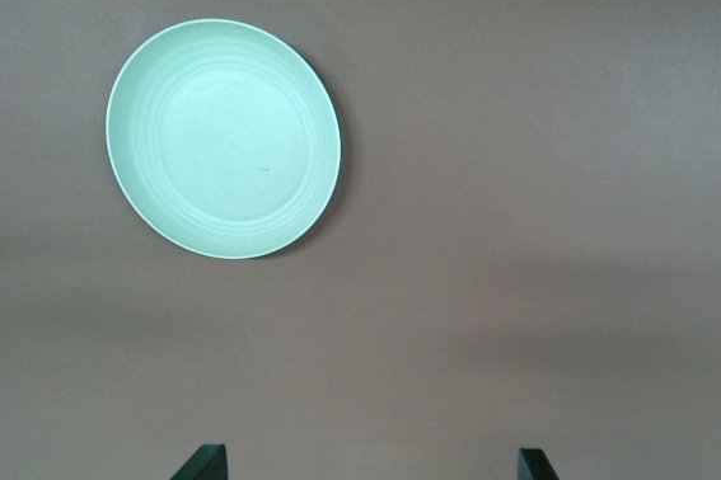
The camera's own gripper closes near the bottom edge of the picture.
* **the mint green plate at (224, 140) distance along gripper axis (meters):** 0.354
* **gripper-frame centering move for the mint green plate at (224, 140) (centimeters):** left by 17.4, then up by 16.0
